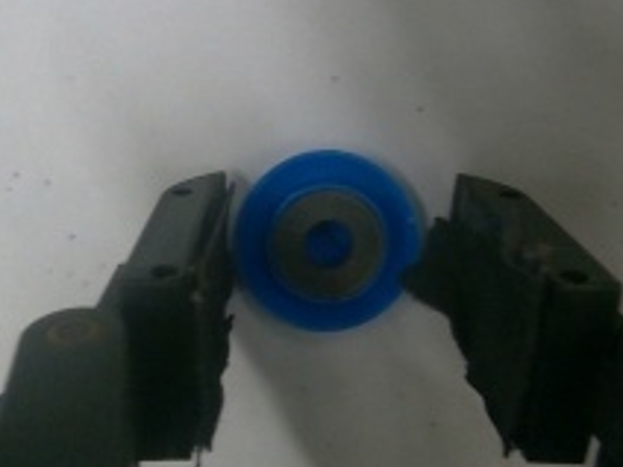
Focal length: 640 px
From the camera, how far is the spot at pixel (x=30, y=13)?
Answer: 9.8 cm
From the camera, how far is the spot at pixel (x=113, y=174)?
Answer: 10.4 cm
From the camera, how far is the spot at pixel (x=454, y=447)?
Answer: 11.8 cm
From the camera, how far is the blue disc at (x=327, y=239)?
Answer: 10.3 cm
